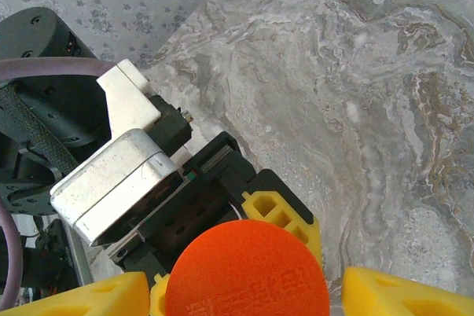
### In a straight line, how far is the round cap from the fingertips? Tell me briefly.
Approximately 0.4 centimeters.

